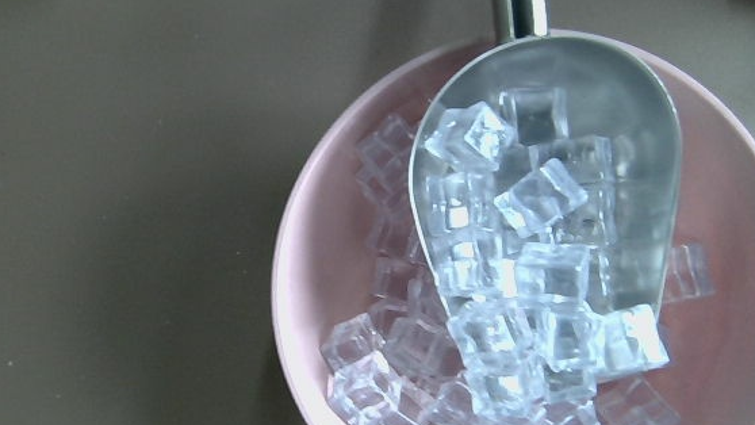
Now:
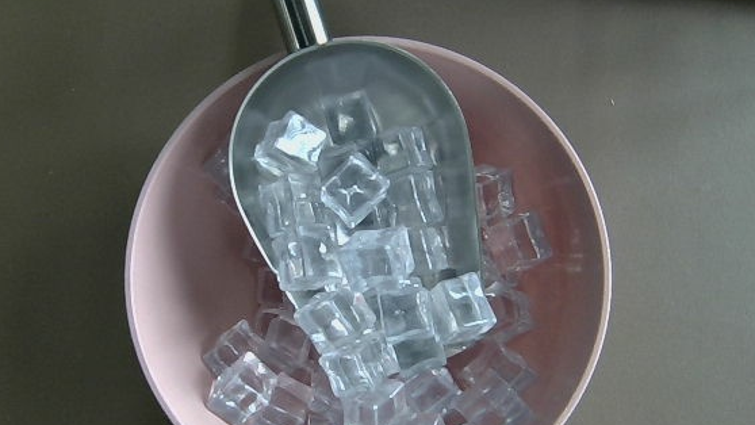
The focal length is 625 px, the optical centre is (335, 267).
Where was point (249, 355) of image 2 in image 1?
[378, 355]
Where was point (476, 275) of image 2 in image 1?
[651, 308]
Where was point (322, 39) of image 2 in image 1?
[542, 30]
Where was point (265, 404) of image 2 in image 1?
[393, 409]
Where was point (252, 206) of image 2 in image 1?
[419, 198]
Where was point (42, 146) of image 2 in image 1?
[153, 91]
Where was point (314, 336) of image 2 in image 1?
[464, 347]
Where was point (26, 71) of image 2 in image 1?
[145, 5]
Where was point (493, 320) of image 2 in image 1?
[663, 359]
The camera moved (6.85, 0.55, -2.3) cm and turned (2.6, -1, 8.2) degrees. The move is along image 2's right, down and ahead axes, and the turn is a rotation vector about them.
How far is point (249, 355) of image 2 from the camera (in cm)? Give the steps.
Match in image 1: (378, 355)
Lens distortion: small
Corrected for the turn = (378, 355) rotated by (-2.6, 1, -8.2) degrees = (404, 376)
Disparity in x = 404 - 249 = 155 px
Pixels from centre = 404 - 335 = 69 px
Depth = (focal length · move right - pixels from centre · move ahead) / disparity = (625 · 6.85 - 69 · (-2.3)) / 155 = (4281.25 - (-158.7)) / 155 = 4439.95 / 155 = 28.6 cm
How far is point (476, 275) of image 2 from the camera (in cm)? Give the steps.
Match in image 1: (651, 308)
Lens distortion: small
Corrected for the turn = (651, 308) rotated by (-2.6, 1, -8.2) degrees = (670, 290)
Disparity in x = 670 - 476 = 194 px
Pixels from centre = 670 - 335 = 335 px
Depth = (focal length · move right - pixels from centre · move ahead) / disparity = (625 · 6.85 - 335 · (-2.3)) / 194 = (4281.25 - (-770.5)) / 194 = 5051.75 / 194 = 26.0 cm
